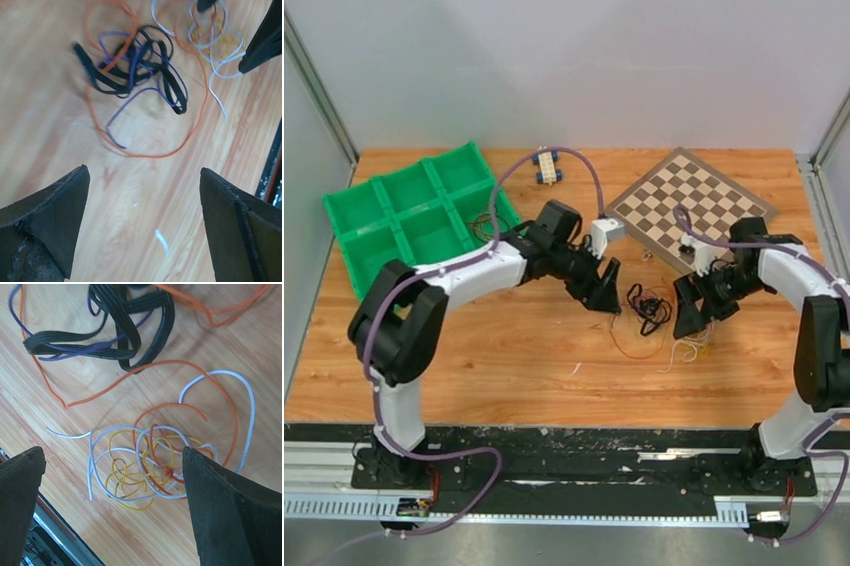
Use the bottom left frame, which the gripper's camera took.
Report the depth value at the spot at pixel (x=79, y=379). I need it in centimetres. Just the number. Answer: 19.8
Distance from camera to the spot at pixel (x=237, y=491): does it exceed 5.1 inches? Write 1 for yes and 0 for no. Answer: 0
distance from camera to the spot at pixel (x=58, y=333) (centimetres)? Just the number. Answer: 13.7
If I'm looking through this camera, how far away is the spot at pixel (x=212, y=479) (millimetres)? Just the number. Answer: 100
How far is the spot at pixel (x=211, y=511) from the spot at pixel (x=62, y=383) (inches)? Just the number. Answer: 6.2
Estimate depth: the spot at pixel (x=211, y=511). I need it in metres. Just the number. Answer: 0.100
